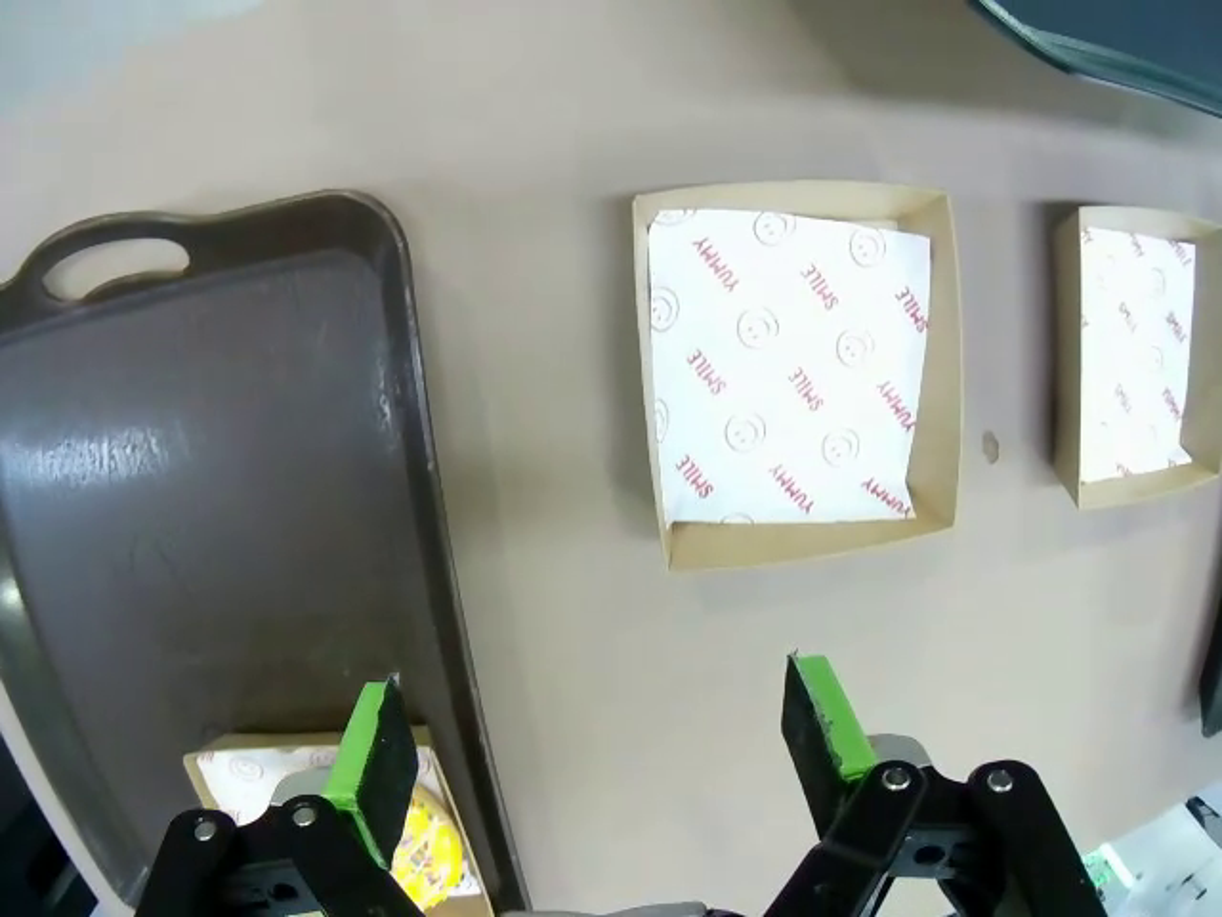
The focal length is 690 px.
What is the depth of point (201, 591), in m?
0.284
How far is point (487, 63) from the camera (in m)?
0.247
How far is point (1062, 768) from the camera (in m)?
0.360
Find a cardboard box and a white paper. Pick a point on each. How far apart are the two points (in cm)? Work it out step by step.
Cardboard box: pixel (694, 545), depth ≈ 28.4 cm
White paper: pixel (791, 319), depth ≈ 28.0 cm
Gap across the image ≈ 10.3 cm
Depth gap = 28.4 - 28.0 = 0.4 cm
Distance = sqrt(gap across the image^2 + depth gap^2) = sqrt(10.3^2 + 0.4^2) = 10.3 cm
